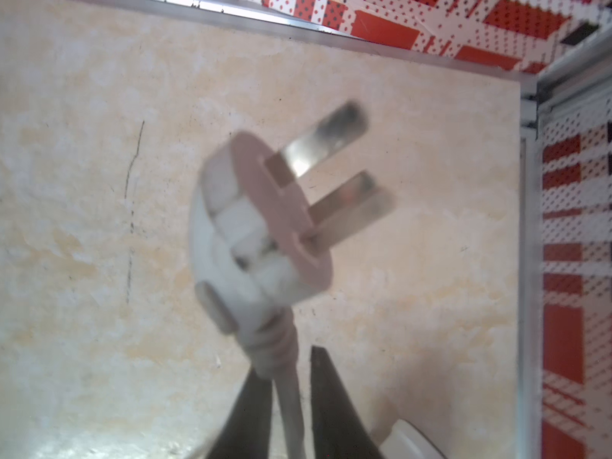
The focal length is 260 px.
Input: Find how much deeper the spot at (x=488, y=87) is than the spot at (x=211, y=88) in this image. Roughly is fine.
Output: around 4 cm
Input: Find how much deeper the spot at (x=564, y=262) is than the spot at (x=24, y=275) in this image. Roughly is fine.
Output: around 10 cm
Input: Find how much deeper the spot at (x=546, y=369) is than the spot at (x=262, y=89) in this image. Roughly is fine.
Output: around 6 cm
